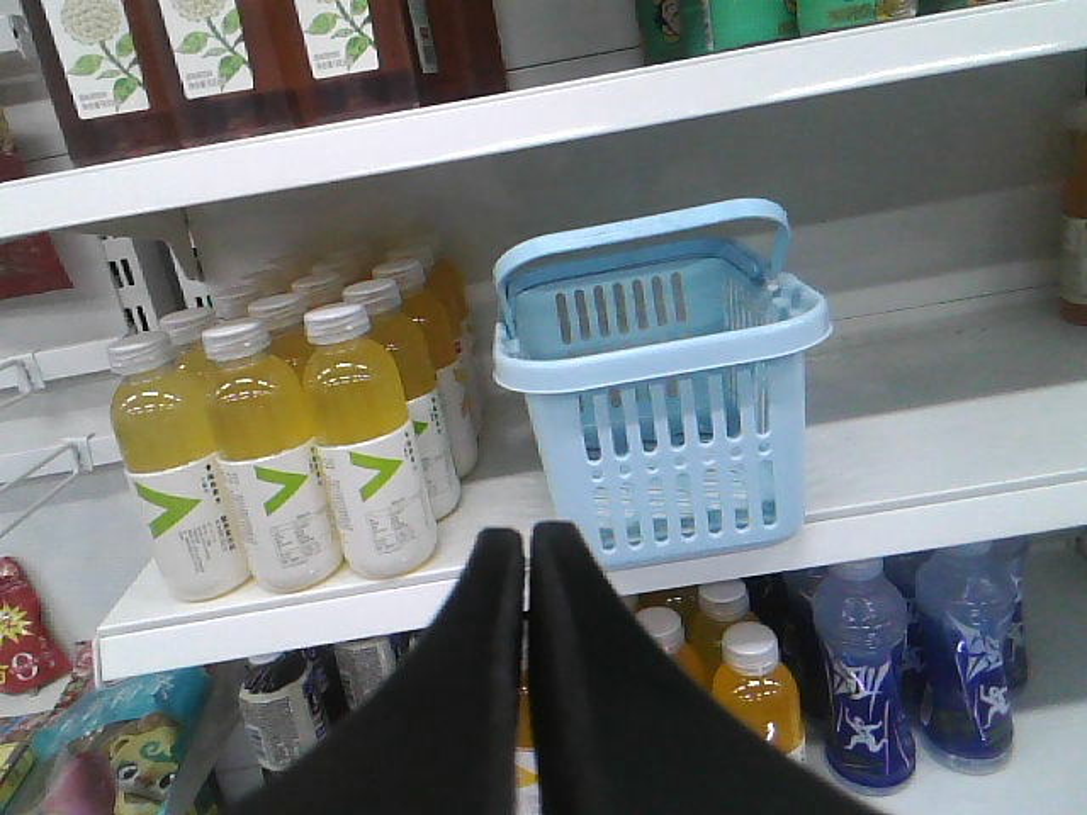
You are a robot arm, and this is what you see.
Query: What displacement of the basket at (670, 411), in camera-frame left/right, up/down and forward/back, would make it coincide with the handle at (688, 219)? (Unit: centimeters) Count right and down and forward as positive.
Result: [1, -11, -2]
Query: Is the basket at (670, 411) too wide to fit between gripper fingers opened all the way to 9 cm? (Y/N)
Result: Y.
